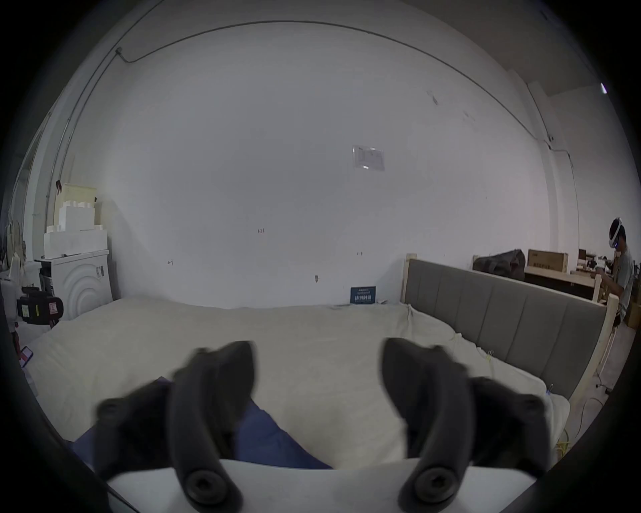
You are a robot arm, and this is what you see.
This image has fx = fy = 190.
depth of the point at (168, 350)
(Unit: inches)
It's roughly 19.8 inches from the lens.
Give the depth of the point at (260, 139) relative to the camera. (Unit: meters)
1.009 meters.
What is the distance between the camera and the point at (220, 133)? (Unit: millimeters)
Maybe 958 millimeters.
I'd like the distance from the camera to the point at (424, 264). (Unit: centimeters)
It's 96.8 centimeters away.
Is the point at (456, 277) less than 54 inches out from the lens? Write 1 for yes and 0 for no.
1
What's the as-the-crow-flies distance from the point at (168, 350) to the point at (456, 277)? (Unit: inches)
Around 48.5 inches, point to point.
